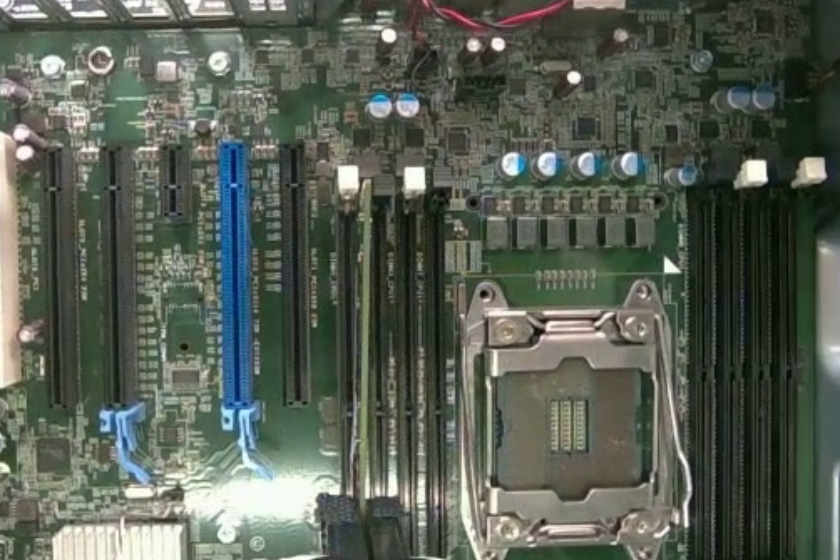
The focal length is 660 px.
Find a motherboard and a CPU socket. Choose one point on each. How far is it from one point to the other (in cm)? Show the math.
Motherboard: at (342, 251), depth ≈ 23.1 cm
CPU socket: at (573, 457), depth ≈ 23.2 cm
Gap in the image plane ≈ 10.9 cm
Depth gap = 23.2 - 23.1 = 0.1 cm
Distance = √(gap in the image plane² + depth gap²) = √(10.9² + 0.1²) = 10.9 cm
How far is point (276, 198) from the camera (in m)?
0.232
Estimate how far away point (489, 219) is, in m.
0.230
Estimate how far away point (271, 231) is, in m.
0.232
